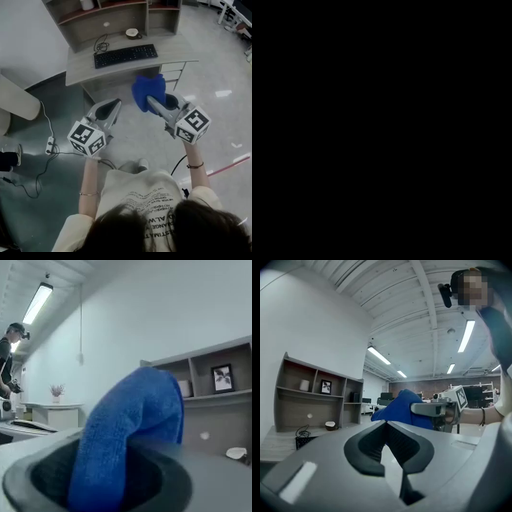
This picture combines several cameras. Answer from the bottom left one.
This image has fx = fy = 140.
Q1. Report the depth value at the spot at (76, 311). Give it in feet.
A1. 6.3

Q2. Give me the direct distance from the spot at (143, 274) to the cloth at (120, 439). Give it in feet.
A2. 4.9

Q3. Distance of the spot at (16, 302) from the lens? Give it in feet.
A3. 6.4

